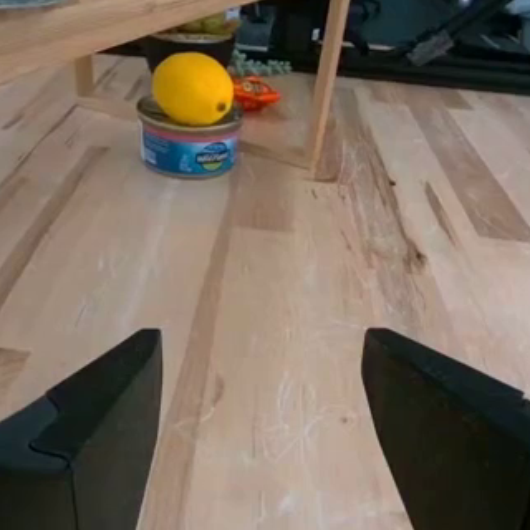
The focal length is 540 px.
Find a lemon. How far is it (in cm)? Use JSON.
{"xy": [191, 78], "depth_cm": 38.4}
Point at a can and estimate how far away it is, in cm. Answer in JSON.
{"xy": [187, 151], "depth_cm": 40.8}
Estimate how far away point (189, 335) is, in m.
0.287
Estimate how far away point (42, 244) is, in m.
0.344
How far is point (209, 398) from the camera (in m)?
0.254
